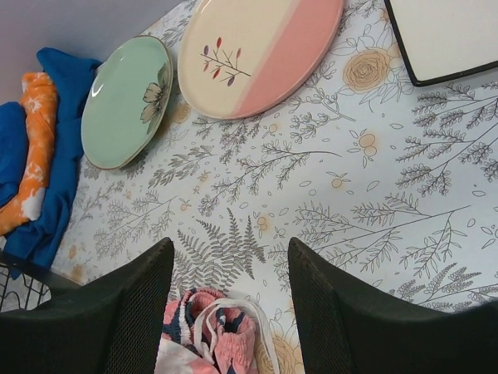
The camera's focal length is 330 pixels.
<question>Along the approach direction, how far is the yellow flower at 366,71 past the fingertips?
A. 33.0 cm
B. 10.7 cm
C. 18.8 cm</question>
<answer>C</answer>
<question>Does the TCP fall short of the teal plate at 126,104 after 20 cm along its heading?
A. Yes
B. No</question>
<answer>A</answer>
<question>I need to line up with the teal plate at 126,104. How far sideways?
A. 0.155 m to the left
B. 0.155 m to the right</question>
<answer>A</answer>
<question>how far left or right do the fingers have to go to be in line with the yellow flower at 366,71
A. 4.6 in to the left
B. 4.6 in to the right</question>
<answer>B</answer>
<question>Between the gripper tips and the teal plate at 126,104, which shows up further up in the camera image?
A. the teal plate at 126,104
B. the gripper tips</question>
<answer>A</answer>
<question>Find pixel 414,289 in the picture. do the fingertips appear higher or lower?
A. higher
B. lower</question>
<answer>A</answer>
